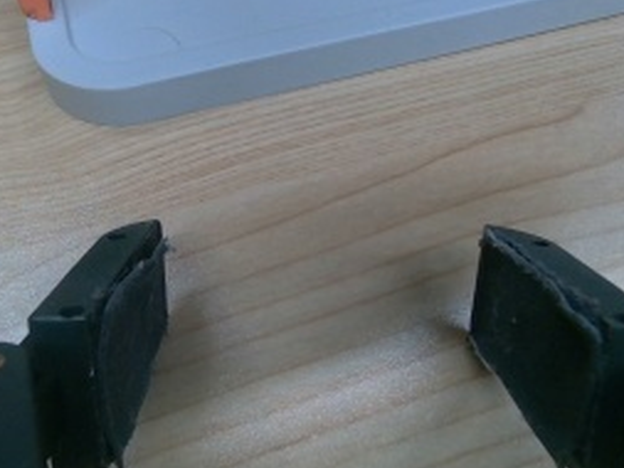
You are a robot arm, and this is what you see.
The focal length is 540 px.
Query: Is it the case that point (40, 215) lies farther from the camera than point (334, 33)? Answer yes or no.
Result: No
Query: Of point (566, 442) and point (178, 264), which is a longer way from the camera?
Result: Looks like point (178, 264).
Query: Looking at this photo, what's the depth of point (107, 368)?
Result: Somewhere near 6.7 centimeters.
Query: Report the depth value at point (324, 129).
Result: The depth is 13.4 centimeters.
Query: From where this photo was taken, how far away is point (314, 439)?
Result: 9.8 centimeters or so.
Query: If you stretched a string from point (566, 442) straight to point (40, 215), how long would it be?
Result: 10.7 centimeters or so.
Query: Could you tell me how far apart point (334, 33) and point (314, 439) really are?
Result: Approximately 9.6 centimeters.
